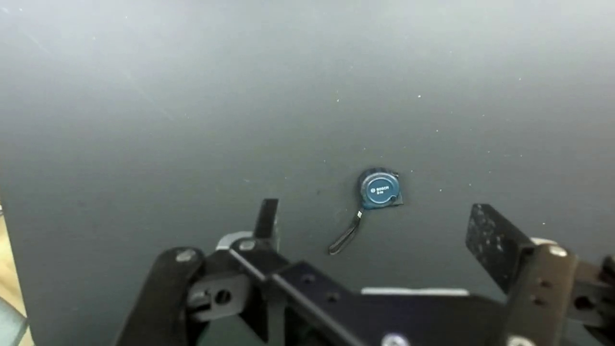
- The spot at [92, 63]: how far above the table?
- 0mm
